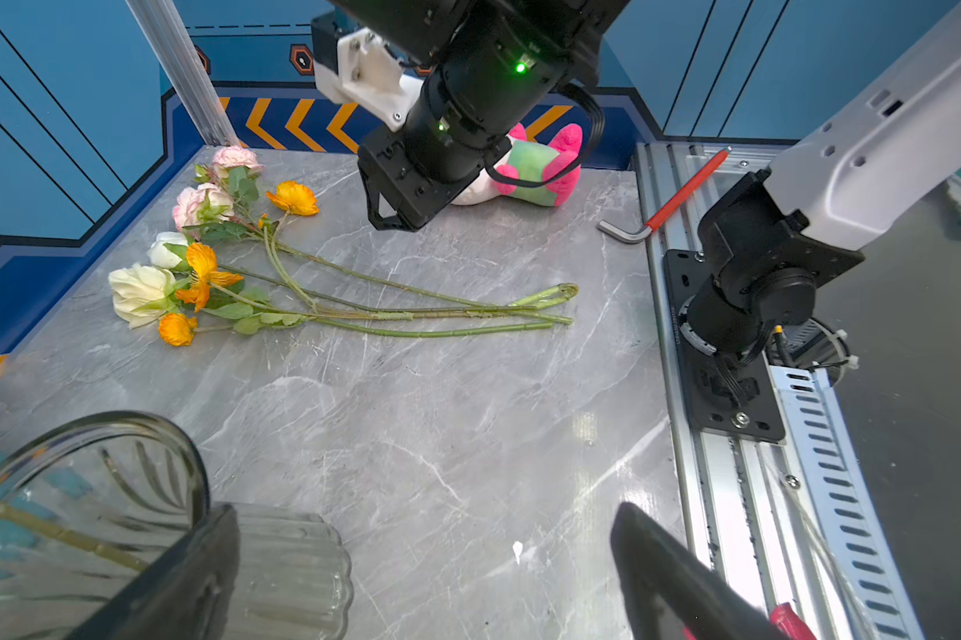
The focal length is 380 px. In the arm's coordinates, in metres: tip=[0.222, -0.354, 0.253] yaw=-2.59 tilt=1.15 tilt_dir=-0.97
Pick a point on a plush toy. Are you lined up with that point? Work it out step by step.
Plush toy: at (533, 162)
Where the gripper would land if lowered straight down: (455, 601)
Error right in the image ≈ 0.119 m
Error up in the image ≈ 0.399 m
Image right, in the arm's axes = (cos(yaw), sin(yaw)) = (cos(-2.59), sin(-2.59)) = (-0.852, -0.524)
Image up, in the arm's axes = (-sin(yaw), cos(yaw)) = (0.524, -0.852)
Move = error right × image right + error up × image up = 0.119 × (-0.852, -0.524) + 0.399 × (0.524, -0.852) = (0.108, -0.402) m
Target = tip + move = (0.222, -0.354) + (0.108, -0.402) = (0.330, -0.756) m
Distance to move = √(0.108² + (-0.402)²) = 0.416 m
Lined up (within 0.02 m)? 0.416 ≥ 0.02, so no
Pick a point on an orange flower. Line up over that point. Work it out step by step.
Orange flower: at (206, 276)
Where the gripper would land if lowered straight down: (455, 601)
Error right in the image ≈ -0.245 m
Error up in the image ≈ 0.260 m
Image right, in the arm's axes = (cos(yaw), sin(yaw)) = (cos(-2.59), sin(-2.59)) = (-0.852, -0.524)
Image up, in the arm's axes = (-sin(yaw), cos(yaw)) = (0.524, -0.852)
Move = error right × image right + error up × image up = -0.245 × (-0.852, -0.524) + 0.260 × (0.524, -0.852) = (0.345, -0.093) m
Target = tip + move = (0.222, -0.354) + (0.345, -0.093) = (0.567, -0.447) m
Distance to move = √(0.345² + (-0.093)²) = 0.357 m
Lined up already (within 0.02 m)? 0.357 ≥ 0.02, so no
